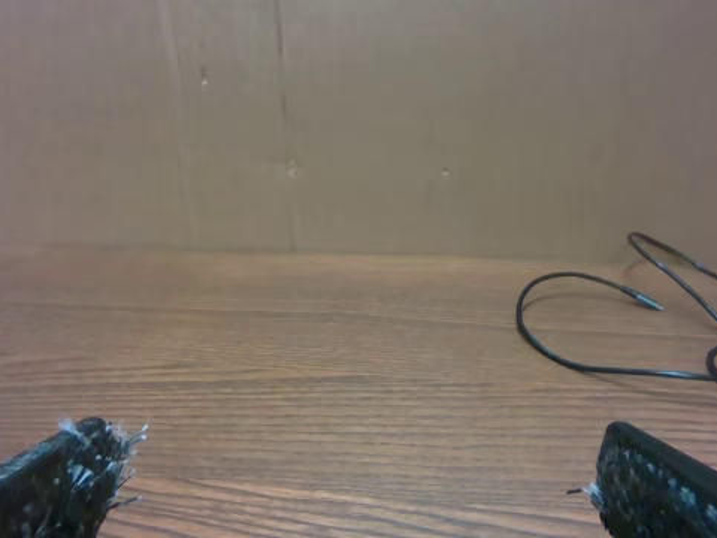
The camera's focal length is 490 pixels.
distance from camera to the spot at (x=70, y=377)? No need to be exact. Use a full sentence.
Seen from the camera, the spot at (x=70, y=377) lies at a depth of 0.42 m.
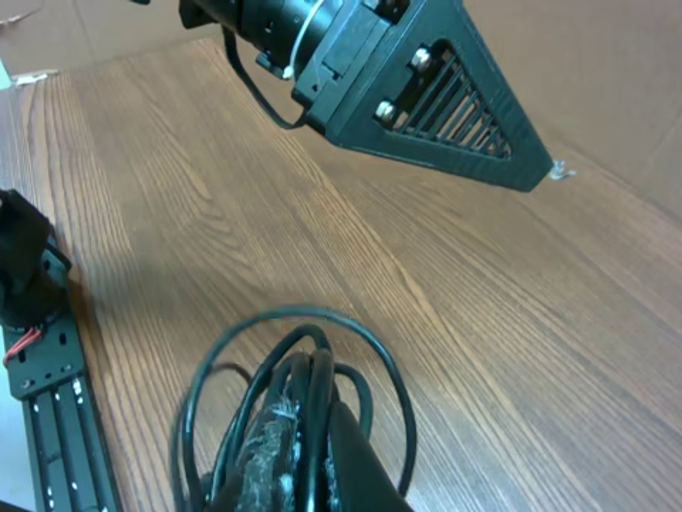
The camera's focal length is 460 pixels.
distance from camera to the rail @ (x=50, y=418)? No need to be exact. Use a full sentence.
Seen from the camera, the rail @ (x=50, y=418) lies at a depth of 0.42 m.
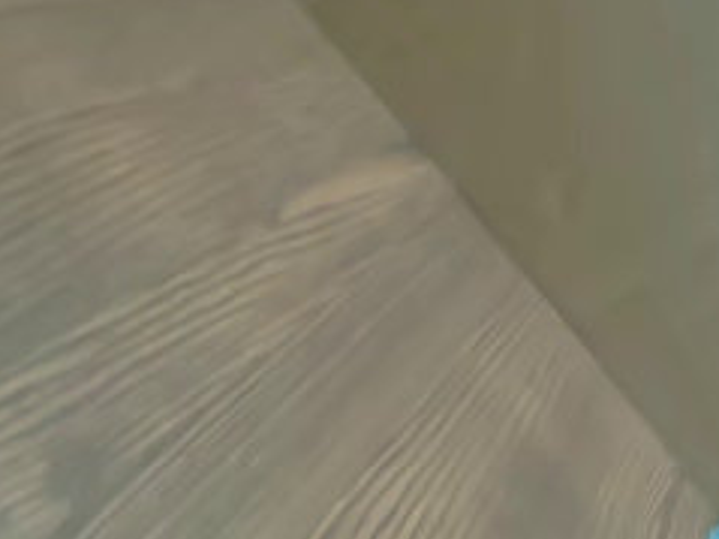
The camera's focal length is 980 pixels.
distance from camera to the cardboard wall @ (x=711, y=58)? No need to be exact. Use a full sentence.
Seen from the camera, the cardboard wall @ (x=711, y=58) lies at a depth of 0.77 m.
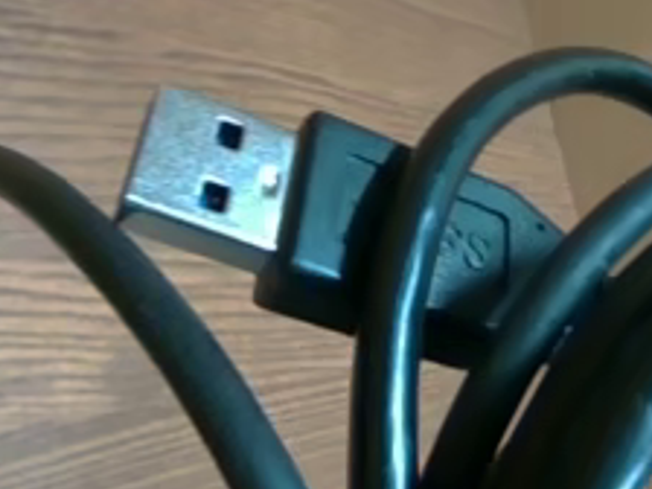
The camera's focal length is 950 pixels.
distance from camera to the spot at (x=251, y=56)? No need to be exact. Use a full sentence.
Seen from the camera, the spot at (x=251, y=56) lies at a depth of 0.58 m.
